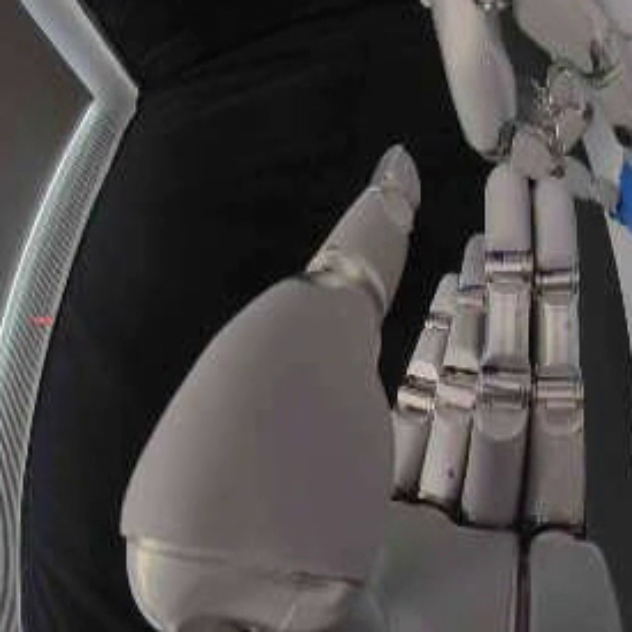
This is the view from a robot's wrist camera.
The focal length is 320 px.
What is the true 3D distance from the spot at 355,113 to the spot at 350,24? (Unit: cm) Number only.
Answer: 46.5
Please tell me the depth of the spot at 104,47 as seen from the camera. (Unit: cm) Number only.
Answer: 106.8
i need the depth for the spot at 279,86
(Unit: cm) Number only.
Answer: 99.6
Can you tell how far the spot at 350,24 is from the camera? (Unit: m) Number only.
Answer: 1.027
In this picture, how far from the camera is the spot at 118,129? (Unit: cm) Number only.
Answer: 120.2
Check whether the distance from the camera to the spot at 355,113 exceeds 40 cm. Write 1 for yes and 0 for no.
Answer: 1
